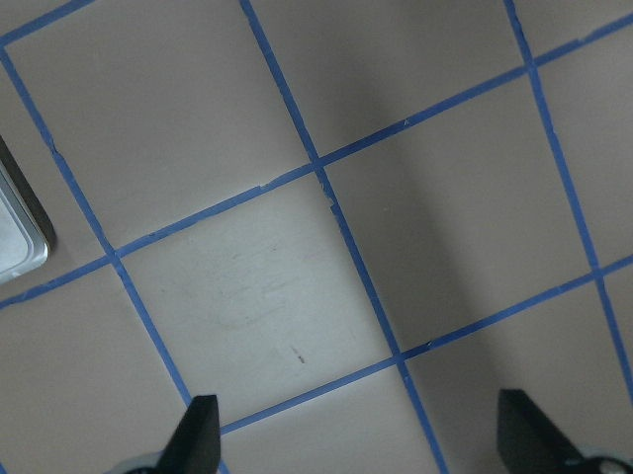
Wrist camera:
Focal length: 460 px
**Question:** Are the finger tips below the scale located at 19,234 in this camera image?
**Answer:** Yes.

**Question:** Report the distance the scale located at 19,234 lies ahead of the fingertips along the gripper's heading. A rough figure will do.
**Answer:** Around 29cm forward.

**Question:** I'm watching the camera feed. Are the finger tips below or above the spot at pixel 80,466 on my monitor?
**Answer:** In the photo, the finger tips are above the spot at pixel 80,466.

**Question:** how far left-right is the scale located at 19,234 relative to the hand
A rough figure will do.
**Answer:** Approximately 31cm left.

